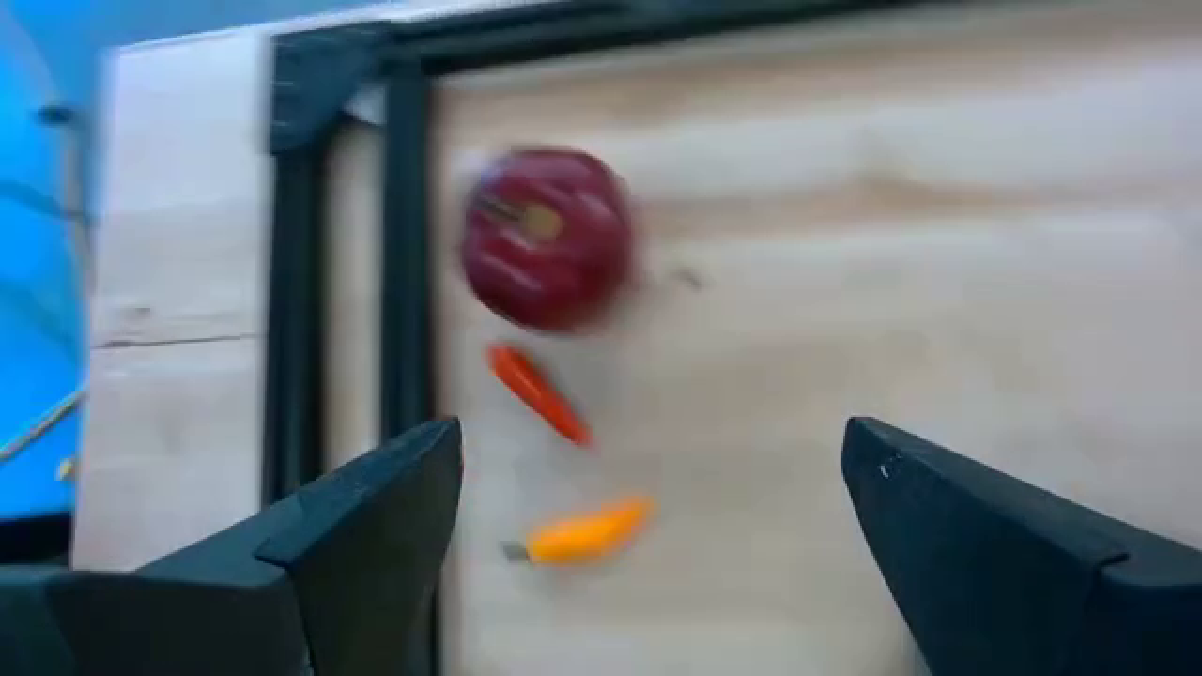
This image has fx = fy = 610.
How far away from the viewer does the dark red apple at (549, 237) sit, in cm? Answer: 20.2
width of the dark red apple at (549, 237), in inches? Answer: 2.2
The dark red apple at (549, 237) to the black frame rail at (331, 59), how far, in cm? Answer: 16.6
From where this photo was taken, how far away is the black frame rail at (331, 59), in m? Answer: 0.281
